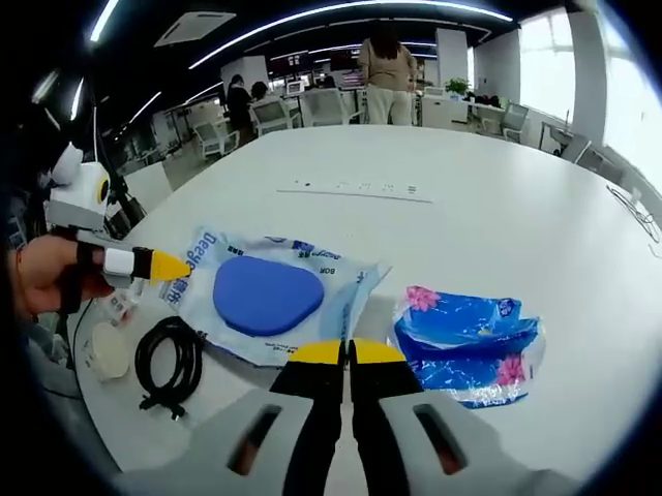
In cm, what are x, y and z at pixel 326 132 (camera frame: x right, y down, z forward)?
(-6.4, -42.5, 77.8)

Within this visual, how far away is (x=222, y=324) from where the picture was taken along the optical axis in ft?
0.54

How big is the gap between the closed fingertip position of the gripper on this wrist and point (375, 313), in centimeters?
7.3

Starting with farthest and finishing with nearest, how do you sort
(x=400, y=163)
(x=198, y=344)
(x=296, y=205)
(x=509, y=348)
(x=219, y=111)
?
1. (x=219, y=111)
2. (x=400, y=163)
3. (x=296, y=205)
4. (x=198, y=344)
5. (x=509, y=348)

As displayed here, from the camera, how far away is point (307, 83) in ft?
9.35

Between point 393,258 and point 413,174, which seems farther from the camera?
point 413,174

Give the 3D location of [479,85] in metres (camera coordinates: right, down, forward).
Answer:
(3.511, -4.015, 3.667)

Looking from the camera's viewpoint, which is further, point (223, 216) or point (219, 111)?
point (219, 111)

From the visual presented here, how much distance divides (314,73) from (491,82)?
407.2 cm

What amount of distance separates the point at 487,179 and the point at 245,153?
0.79m

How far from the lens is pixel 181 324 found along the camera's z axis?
18.7 centimetres

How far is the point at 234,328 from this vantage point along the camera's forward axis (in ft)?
0.52

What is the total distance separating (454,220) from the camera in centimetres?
28.9

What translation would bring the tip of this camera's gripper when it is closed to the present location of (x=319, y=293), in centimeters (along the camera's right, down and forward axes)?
(-3.0, -1.3, 4.2)

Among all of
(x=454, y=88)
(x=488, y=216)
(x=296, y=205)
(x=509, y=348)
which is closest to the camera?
(x=509, y=348)

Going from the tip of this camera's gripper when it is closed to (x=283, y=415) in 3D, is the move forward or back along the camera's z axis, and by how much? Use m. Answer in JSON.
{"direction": "back", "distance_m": 0.081}

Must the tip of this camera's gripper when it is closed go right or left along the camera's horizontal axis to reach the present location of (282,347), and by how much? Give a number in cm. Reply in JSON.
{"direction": "left", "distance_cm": 5.5}

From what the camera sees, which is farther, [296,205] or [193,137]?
[193,137]

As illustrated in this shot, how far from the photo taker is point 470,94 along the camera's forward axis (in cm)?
226.6

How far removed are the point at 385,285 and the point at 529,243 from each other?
233 mm

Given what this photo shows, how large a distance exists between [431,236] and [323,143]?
0.53 m

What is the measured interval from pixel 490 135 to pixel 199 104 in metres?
6.26

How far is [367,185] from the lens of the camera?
0.39 meters

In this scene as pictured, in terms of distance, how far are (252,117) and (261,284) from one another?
2.94 m

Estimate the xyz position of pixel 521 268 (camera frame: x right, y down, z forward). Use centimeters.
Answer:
(22.6, 3.4, 20.5)

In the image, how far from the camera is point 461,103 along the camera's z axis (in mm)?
2214

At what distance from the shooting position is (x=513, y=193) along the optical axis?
33.5 cm
